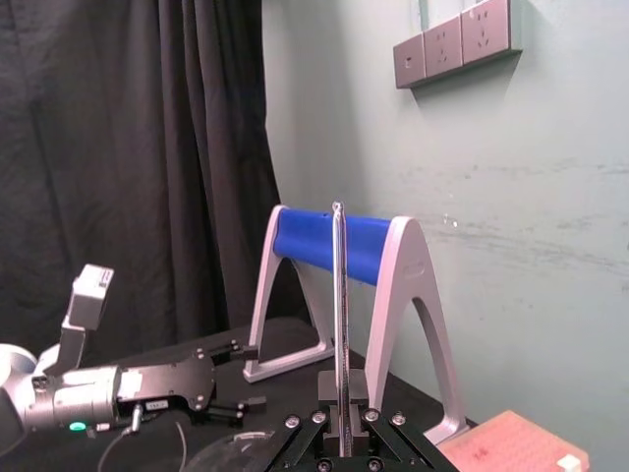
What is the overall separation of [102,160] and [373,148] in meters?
0.79

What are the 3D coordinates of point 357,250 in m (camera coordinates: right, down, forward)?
(0.043, 0.009, 0.428)

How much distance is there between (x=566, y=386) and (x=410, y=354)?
0.39 meters

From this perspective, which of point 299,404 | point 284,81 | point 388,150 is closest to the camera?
point 299,404

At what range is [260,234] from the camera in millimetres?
1100

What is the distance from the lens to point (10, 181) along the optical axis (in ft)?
3.60

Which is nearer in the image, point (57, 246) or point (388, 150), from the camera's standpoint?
point (388, 150)

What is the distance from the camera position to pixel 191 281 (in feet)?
3.51

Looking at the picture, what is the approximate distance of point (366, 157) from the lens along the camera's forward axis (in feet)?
3.30

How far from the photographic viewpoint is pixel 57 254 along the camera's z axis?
1146mm

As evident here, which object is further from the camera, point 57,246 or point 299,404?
point 57,246

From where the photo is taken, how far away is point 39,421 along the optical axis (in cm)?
35.7

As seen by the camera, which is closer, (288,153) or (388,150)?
(388,150)

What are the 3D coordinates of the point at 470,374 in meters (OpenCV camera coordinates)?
(0.322, 0.280, 0.816)

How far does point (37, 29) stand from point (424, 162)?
1.11m

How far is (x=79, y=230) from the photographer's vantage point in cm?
114.7

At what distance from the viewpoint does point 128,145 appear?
3.719ft

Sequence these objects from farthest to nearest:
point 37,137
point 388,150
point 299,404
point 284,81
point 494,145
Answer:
point 284,81 > point 37,137 > point 388,150 > point 494,145 > point 299,404

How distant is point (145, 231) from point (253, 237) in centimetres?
33.1

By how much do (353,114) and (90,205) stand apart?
811 mm

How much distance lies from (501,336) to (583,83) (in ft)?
1.48

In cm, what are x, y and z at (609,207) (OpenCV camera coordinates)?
(41.4, -4.9, 54.4)

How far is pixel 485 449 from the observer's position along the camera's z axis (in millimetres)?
364
